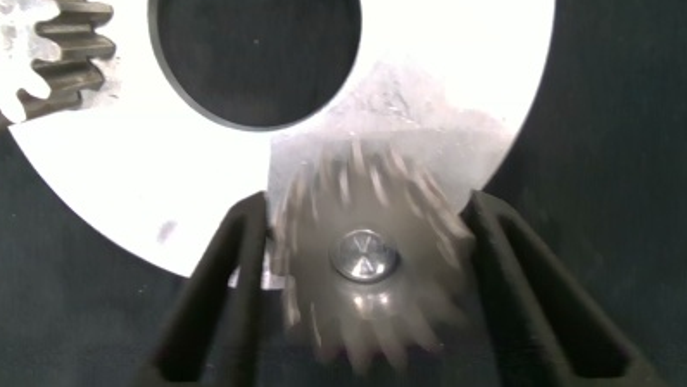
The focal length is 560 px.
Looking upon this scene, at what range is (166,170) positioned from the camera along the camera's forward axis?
0.467 feet

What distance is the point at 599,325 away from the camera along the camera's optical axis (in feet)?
0.282

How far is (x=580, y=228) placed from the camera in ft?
0.508

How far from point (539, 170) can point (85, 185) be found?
4.67 inches

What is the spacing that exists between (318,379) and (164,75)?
0.325 ft

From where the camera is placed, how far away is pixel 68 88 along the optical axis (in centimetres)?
12.3

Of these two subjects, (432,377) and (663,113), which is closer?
(663,113)

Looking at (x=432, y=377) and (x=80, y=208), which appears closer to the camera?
(x=80, y=208)

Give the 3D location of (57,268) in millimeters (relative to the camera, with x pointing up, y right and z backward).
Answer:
(-22, -85, -161)

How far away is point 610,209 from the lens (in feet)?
0.502

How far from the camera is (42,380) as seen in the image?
0.172 metres

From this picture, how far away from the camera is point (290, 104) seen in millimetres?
145

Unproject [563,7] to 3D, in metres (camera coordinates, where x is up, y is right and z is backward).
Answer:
(0.044, 0.052, -0.140)

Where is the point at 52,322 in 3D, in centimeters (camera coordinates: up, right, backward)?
(-4.0, -9.0, -16.6)

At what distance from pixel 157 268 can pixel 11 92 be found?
0.219ft

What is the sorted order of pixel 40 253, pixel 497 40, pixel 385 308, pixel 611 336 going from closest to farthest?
1. pixel 611 336
2. pixel 385 308
3. pixel 497 40
4. pixel 40 253

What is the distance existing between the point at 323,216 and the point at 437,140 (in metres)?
0.049

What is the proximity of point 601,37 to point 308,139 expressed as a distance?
0.075m

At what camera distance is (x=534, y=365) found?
0.083 metres

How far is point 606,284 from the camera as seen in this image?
6.26 inches

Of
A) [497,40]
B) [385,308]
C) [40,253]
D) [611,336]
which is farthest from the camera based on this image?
[40,253]

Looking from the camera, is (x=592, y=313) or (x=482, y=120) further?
(x=482, y=120)

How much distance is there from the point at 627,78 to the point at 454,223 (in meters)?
0.070
